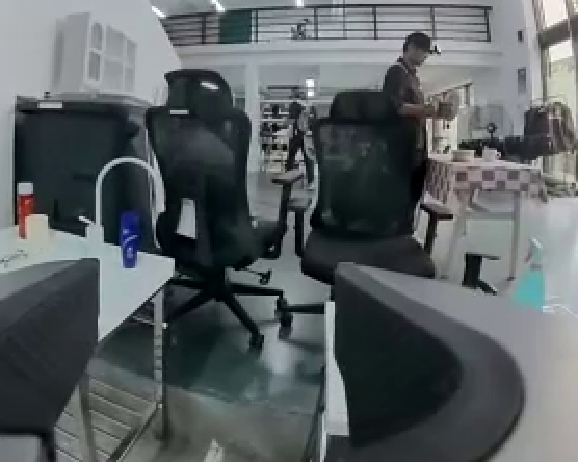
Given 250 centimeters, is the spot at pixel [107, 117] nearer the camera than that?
yes

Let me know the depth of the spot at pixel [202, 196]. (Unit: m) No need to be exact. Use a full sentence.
Looking through the camera, the spot at pixel [202, 196] is about 1.23 meters away.

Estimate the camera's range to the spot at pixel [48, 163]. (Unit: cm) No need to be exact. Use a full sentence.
The distance from the camera to the spot at pixel [48, 163] is 109 centimeters.

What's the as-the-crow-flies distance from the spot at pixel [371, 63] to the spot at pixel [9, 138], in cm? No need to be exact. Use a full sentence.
The actual distance between the spot at pixel [371, 63] and the spot at pixel [9, 138] is close to 630 centimeters.

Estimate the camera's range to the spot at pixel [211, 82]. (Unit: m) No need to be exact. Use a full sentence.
The z-distance from the camera to the spot at pixel [211, 82] is 1.03 meters.

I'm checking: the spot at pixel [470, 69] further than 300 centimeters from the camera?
yes

